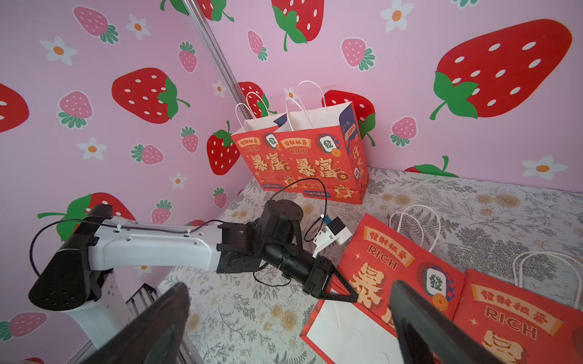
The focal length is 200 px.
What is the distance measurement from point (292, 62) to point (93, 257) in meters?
0.660

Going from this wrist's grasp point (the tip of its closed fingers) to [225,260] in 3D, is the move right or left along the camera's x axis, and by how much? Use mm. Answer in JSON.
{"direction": "left", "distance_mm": 115}

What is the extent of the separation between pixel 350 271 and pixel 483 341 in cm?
22.7

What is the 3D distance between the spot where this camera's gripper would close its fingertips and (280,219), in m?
0.314

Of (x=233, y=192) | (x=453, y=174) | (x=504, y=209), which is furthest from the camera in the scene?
(x=233, y=192)

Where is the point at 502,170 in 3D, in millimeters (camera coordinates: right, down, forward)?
(534, -19, 508)

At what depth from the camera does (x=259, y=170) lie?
803 mm

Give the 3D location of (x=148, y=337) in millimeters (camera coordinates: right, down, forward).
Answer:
(-48, 51, 70)

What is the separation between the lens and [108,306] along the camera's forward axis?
355mm

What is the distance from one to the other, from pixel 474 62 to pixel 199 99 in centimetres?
83.5

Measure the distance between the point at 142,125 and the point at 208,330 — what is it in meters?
0.628

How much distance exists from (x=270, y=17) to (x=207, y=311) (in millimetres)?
822

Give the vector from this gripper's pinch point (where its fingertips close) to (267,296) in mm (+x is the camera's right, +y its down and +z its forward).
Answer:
(-56, 244, 450)

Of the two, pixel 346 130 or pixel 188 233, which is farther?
pixel 346 130

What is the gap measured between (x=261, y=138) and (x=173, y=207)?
443mm

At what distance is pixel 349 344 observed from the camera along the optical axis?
0.373 metres

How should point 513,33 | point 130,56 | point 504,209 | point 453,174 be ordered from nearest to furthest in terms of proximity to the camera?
point 513,33
point 504,209
point 453,174
point 130,56

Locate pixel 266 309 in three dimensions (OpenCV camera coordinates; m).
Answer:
(-0.055, 0.313, 0.521)

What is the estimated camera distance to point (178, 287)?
9.0 cm

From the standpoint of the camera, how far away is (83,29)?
56.0 cm

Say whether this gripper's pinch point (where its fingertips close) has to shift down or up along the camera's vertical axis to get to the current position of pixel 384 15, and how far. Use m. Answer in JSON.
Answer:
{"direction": "up", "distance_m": 0.387}

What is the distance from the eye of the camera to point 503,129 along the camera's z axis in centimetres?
45.5

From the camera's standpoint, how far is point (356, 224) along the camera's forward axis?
0.594m

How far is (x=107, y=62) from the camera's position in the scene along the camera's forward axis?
604 millimetres

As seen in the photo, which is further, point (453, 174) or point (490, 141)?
point (453, 174)

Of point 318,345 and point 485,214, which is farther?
point 485,214

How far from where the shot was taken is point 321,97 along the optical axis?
2.235 ft
